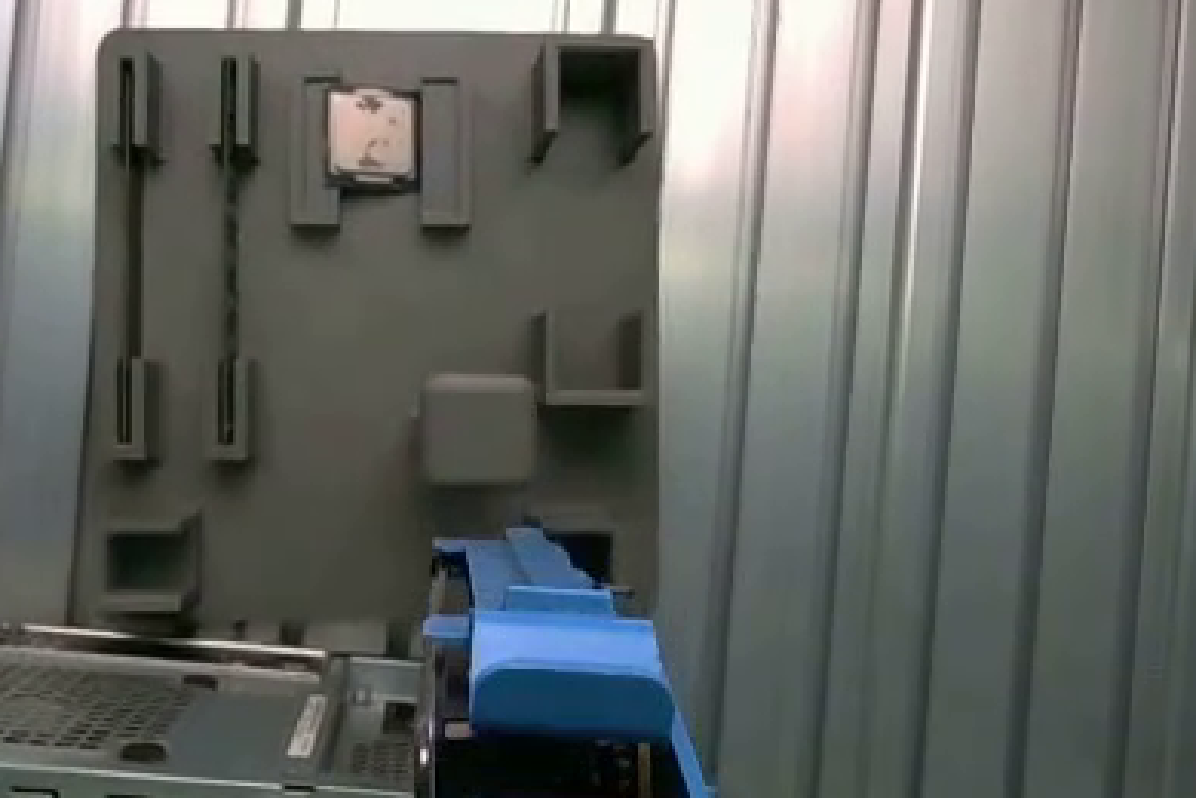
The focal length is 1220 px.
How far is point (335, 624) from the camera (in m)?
0.446
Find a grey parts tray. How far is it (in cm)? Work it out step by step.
Pixel: (378, 286)
Endpoints: (363, 645), (372, 35)
Apparent size = √((372 - 363)² + (645 - 35)²) = 610 px
Physical size ≈ 22.5 cm
Distance = focal length · physical size / apparent size = 1220 · 22.5 / 610 = 45.0 cm
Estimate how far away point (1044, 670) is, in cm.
46.4
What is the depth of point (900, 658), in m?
0.462
